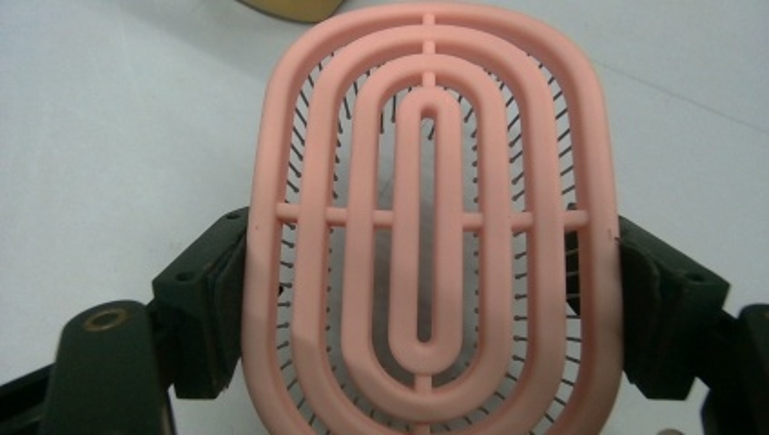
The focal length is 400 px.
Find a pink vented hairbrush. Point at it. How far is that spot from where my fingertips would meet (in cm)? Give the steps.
Where the fingertips would meet: pixel (414, 240), depth ≈ 11.2 cm
Pink vented hairbrush: pixel (452, 227), depth ≈ 7.3 cm
Ahead = object depth - fingertip depth = 7.3 - 11.2 = -3.9 cm
Right of the fingertips ≈ 0.4 cm
Down from the fingertips ≈ -0.5 cm
Total distance = √(ahead² + right² + down²) = √((-3.9)² + 0.4² + (-0.5)²) = 4.0 cm
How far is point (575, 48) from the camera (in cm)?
8.0
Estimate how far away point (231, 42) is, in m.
0.17
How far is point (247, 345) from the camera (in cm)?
7.2
